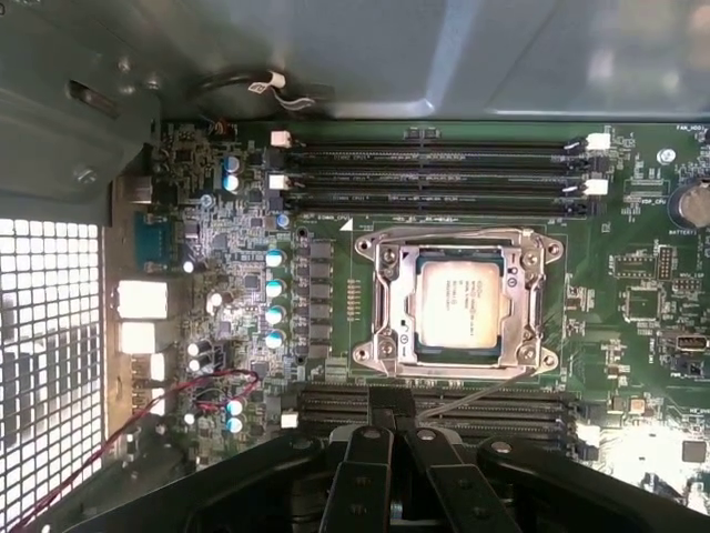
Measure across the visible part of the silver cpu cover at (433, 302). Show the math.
Actual span ≈ 8.1 cm
Edge pixels: (374, 301), (540, 304)
Apparent span = sqrt((540 - 374)^2 + (304 - 301)^2) = 166 px
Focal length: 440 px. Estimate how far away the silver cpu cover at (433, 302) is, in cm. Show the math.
Distance = focal length * actual span / apparent span = 440 * 8.1 / 166 = 21.5 cm
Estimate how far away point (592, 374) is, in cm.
21.8
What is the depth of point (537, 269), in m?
0.212
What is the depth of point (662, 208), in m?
0.211
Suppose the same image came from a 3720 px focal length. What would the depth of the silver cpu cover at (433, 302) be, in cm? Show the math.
Distance = focal length * actual span / apparent span = 3720 * 8.1 / 166 = 181.5 cm
